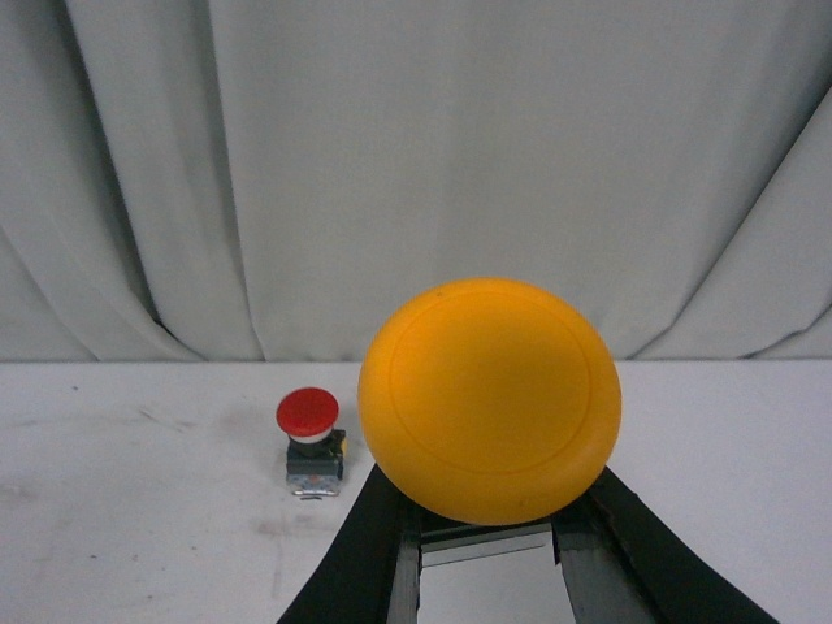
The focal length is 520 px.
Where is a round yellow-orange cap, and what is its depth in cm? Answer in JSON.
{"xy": [489, 390], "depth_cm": 7.1}
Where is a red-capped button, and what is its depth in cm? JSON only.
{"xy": [307, 410], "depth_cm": 31.5}
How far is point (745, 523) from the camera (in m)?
0.35
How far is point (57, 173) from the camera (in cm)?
29.1
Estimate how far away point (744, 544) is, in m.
0.34
